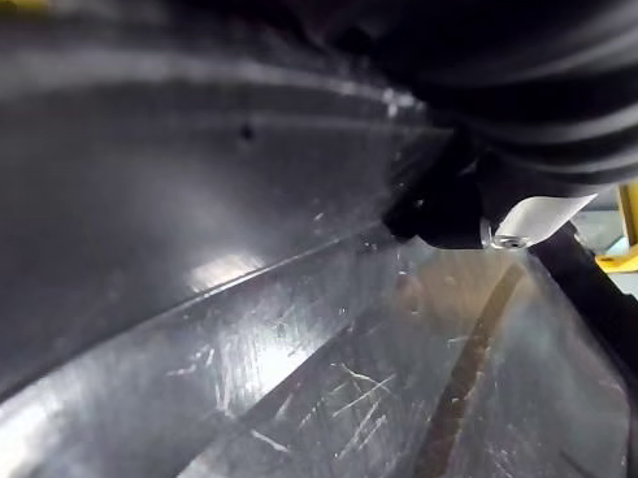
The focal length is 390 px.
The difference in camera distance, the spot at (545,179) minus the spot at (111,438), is -61 mm.
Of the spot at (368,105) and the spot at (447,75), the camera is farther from the spot at (368,105).
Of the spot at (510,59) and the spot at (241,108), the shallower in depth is the spot at (510,59).
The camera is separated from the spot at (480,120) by 66 mm.
